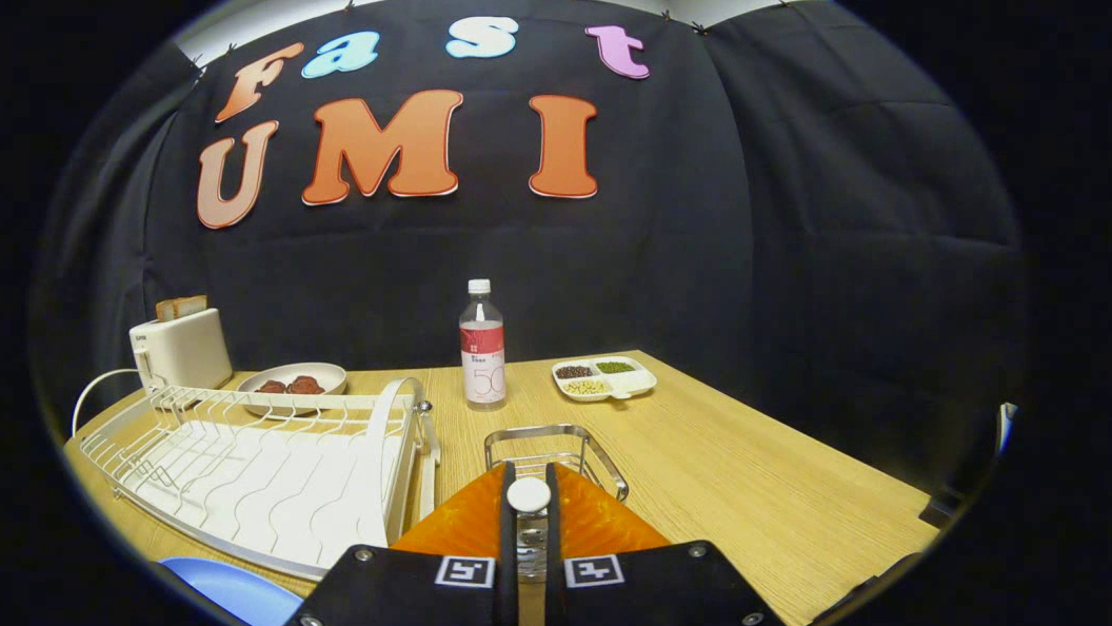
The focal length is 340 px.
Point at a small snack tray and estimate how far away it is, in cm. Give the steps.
Location: (609, 383)
Opposite edges: (555, 381), (653, 374)
Apparent size = √((653 − 555)² + (381 − 374)²) = 98 px
Physical size ≈ 15.5 cm
Depth = focal length × physical size ÷ apparent size = 340 × 15.5 ÷ 98 = 53.8 cm
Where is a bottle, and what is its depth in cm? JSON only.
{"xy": [482, 323], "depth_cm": 43.3}
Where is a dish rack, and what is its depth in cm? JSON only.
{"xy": [281, 488], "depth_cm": 22.5}
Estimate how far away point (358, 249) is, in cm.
64.3
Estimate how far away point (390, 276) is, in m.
0.666
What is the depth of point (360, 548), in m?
0.065
